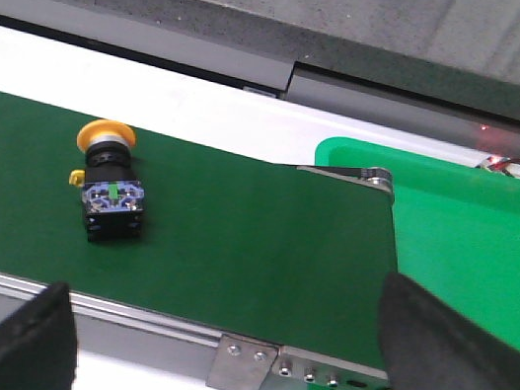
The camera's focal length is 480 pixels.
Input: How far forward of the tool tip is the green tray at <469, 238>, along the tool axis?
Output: 12.2 inches
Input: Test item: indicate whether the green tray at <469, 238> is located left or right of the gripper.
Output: Right
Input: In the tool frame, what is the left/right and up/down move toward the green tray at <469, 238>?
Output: 8.7 inches to the right, 5.4 inches down
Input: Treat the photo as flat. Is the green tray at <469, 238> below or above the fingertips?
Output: Above
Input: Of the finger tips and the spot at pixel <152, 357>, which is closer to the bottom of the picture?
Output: The spot at pixel <152, 357>
